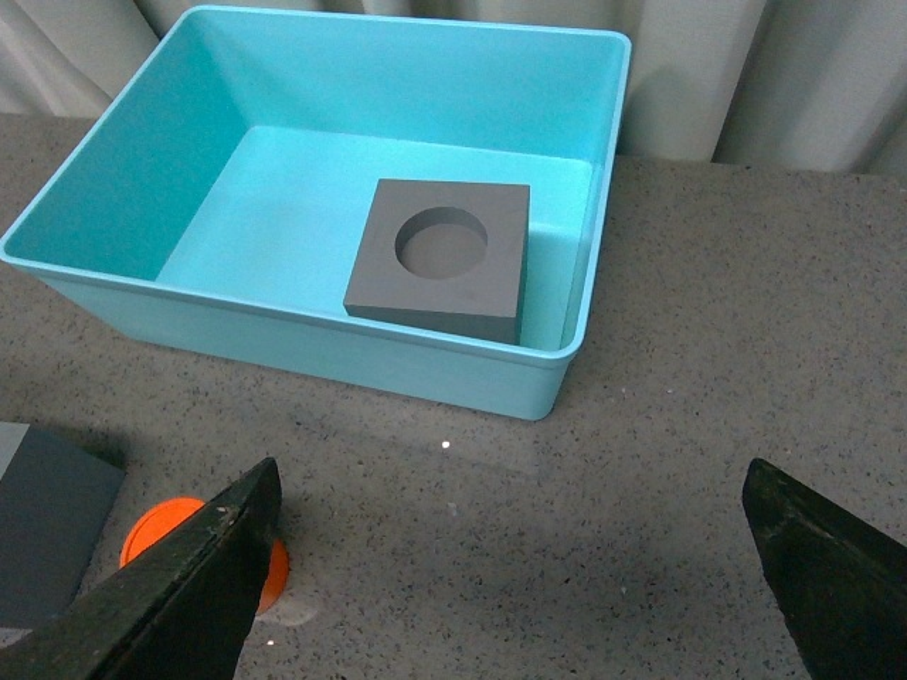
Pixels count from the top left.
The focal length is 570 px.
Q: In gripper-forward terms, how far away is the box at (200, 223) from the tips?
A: 35.2 centimeters
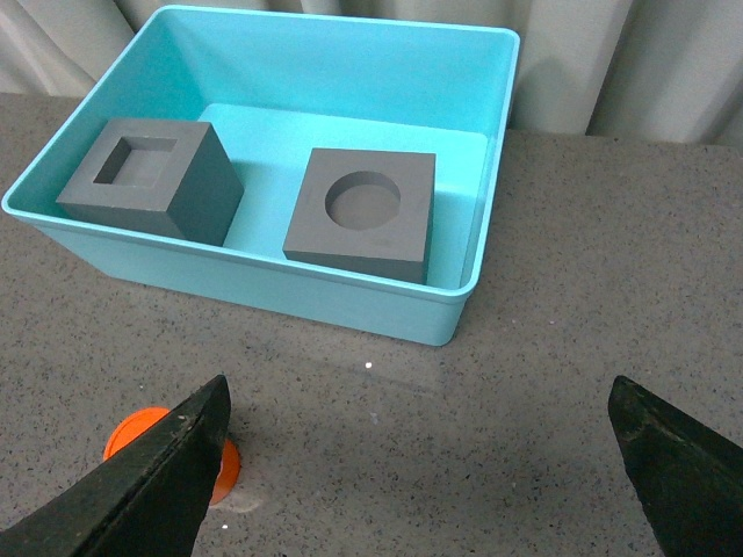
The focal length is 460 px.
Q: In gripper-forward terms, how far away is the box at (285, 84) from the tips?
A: 40.8 centimeters
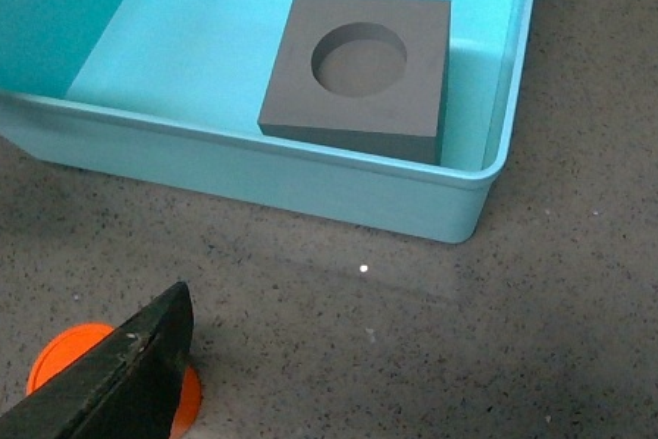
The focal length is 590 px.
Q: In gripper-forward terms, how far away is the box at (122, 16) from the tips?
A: 37.2 centimeters
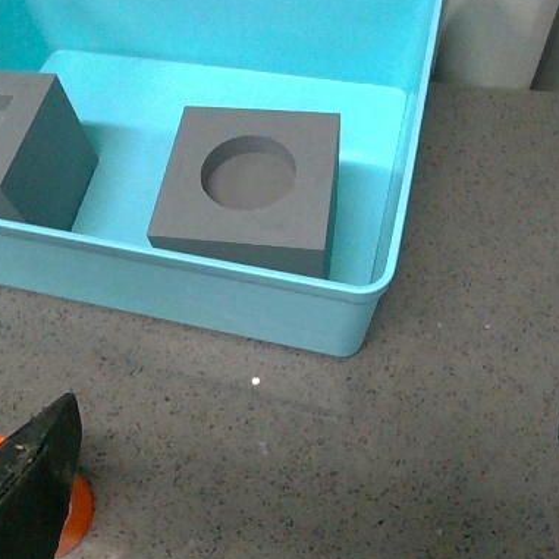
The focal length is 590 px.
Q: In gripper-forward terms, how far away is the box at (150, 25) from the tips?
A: 40.8 centimeters
